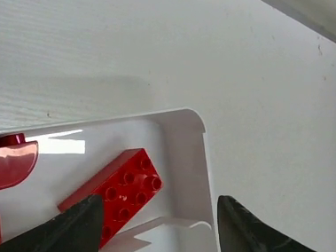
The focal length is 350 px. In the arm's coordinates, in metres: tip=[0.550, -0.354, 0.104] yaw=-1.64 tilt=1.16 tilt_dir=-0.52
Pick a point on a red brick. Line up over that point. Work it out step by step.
Red brick: at (113, 194)
Where the gripper would land: (65, 199)
Offset right in the picture ≈ 0.019 m
Offset up in the picture ≈ 0.003 m
Picture right, in the arm's axes = (cos(yaw), sin(yaw)) = (cos(-1.64), sin(-1.64)) = (-0.069, -0.998)
Picture up, in the arm's axes = (-sin(yaw), cos(yaw)) = (0.998, -0.069)
Move = offset right × picture right + offset up × picture up = 0.019 × (-0.069, -0.998) + 0.003 × (0.998, -0.069) = (0.002, -0.019) m
New position = tip + move = (0.550, -0.354) + (0.002, -0.019) = (0.552, -0.373) m
Length of the move = √(0.002² + (-0.019)²) = 0.019 m
Lined up before the move (within 0.02 m)? 0.019 < 0.02, so yes
